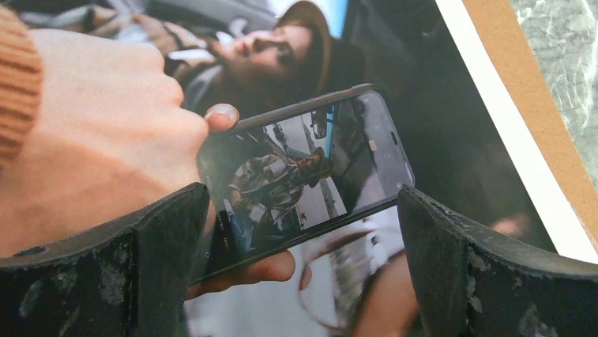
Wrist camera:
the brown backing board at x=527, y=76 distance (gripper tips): 165 mm
